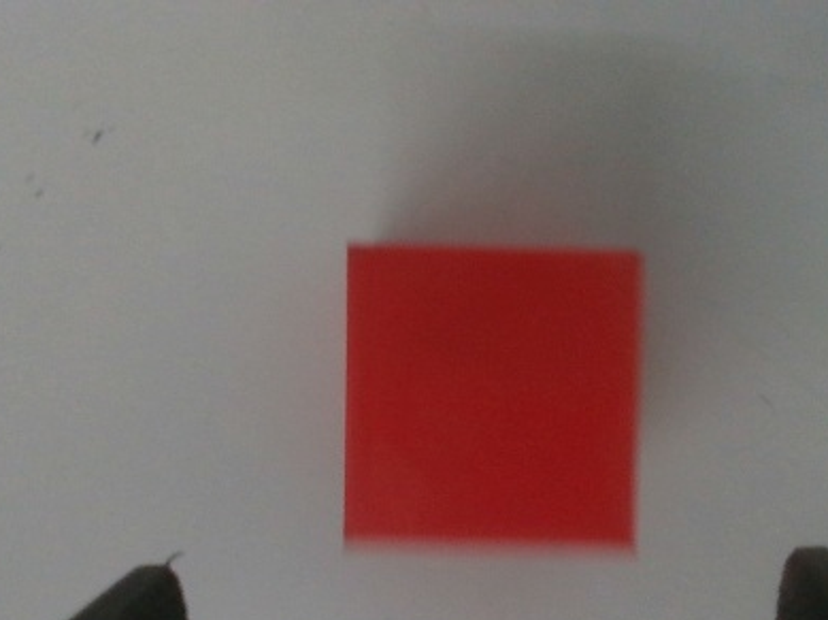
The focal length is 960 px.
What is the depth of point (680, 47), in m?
0.21
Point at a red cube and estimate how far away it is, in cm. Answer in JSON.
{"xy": [494, 329], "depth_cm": 15.9}
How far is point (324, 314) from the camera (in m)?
0.21
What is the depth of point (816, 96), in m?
0.21
